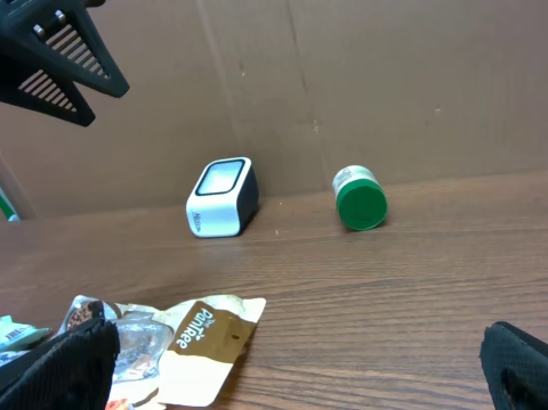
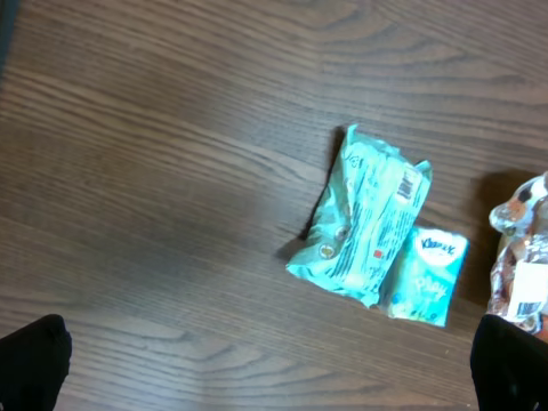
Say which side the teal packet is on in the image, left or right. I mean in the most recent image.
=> right
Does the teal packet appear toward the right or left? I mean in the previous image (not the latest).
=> left
